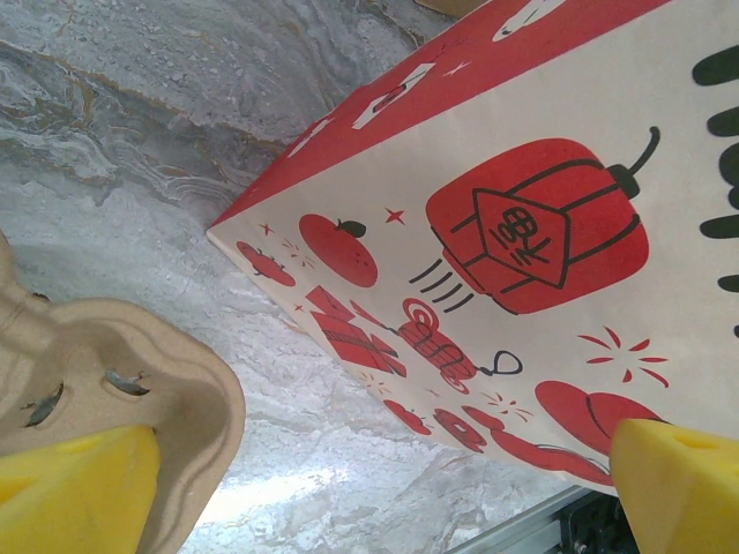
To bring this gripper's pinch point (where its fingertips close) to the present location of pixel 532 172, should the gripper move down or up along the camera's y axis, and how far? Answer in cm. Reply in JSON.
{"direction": "up", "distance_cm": 5.8}

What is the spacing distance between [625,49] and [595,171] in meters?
0.023

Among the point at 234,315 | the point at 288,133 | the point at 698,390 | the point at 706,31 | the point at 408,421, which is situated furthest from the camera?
the point at 408,421

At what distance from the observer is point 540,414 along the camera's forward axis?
0.181m

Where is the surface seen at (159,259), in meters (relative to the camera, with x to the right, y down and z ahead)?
(-0.117, -0.010, 0.244)

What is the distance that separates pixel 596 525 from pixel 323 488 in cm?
31.9

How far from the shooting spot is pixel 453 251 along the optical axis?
13.7 cm

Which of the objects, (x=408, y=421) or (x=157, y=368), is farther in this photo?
(x=408, y=421)

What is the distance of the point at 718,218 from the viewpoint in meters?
0.082

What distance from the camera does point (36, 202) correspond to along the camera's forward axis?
0.702ft

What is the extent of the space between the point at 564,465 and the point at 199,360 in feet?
0.572

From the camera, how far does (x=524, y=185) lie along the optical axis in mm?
103

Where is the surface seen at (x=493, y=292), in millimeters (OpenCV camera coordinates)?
(36, 5, 139)

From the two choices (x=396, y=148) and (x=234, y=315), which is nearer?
(x=396, y=148)

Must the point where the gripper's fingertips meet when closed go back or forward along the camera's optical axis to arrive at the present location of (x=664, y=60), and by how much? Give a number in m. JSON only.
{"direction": "back", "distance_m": 0.021}

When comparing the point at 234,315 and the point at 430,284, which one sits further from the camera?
the point at 234,315

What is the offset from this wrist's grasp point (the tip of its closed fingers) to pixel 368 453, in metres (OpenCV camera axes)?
(-0.006, 0.086, 0.219)

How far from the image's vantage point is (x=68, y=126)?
8.84 inches

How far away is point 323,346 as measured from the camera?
29.2 cm

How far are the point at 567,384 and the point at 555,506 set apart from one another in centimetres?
34.6

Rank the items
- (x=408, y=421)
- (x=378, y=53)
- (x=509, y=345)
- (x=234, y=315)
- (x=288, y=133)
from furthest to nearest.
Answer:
(x=378, y=53) → (x=408, y=421) → (x=288, y=133) → (x=234, y=315) → (x=509, y=345)

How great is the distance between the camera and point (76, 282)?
0.221 metres

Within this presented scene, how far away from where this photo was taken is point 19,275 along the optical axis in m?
0.208

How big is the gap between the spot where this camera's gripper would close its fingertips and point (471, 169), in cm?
6.7

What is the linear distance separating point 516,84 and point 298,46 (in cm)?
25.8

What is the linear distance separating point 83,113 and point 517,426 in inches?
10.33

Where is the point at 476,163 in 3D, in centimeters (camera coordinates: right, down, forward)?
(2.4, -2.7, 10.8)
